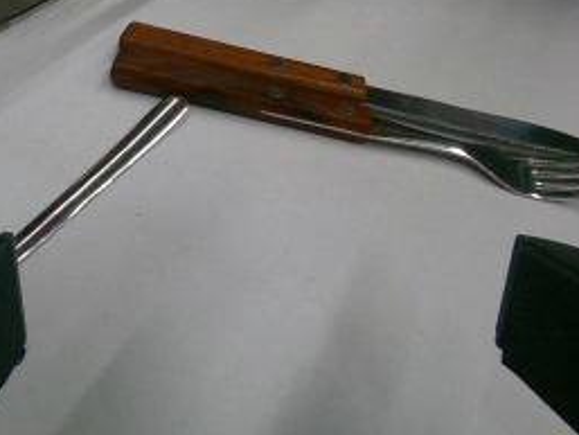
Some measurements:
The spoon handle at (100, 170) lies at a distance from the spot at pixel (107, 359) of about 6.3 centimetres.
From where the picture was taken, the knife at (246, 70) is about 18.4 centimetres away.
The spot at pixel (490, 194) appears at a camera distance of 18.7 centimetres.
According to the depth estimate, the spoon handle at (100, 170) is 14.9 centimetres from the camera.
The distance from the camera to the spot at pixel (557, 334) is 8.2 centimetres.
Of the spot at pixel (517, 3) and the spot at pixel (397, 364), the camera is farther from the spot at pixel (517, 3).
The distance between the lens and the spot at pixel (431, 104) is 20.3 centimetres.
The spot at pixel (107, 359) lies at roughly 11.4 centimetres from the camera.
